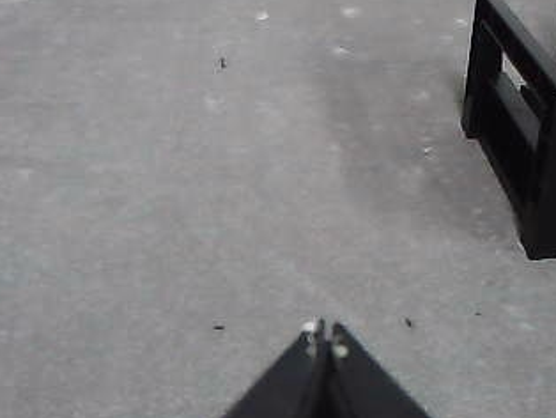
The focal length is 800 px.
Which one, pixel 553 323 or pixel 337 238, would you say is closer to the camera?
pixel 553 323

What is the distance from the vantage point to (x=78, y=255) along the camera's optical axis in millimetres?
350

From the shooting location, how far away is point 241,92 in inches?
18.71

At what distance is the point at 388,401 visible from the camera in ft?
0.329

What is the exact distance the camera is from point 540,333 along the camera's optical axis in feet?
0.980

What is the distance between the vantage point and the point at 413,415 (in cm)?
9.7

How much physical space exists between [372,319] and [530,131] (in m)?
0.111

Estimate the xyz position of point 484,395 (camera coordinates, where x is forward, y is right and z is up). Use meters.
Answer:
(0.275, 0.071, -0.064)

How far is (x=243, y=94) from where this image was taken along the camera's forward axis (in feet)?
1.552

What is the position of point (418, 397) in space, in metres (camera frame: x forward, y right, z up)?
(0.276, 0.048, -0.065)

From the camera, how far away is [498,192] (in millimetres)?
380

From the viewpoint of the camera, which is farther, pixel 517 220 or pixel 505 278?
pixel 517 220

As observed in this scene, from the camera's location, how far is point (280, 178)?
1.301 ft

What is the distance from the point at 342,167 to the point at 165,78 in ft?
0.488

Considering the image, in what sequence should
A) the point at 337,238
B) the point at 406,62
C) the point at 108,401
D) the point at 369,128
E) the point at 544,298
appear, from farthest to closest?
the point at 406,62, the point at 369,128, the point at 337,238, the point at 544,298, the point at 108,401

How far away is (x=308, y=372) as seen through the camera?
11.0cm

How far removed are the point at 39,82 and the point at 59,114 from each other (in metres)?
0.047

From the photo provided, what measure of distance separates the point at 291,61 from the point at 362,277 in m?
0.220

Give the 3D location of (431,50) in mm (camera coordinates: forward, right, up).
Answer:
(519, 100, 104)

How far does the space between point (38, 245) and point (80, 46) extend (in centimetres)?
22.1

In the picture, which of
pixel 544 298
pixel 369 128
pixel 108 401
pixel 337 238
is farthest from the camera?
pixel 369 128

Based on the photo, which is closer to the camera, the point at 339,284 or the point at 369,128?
the point at 339,284

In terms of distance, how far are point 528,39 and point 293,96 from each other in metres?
0.160
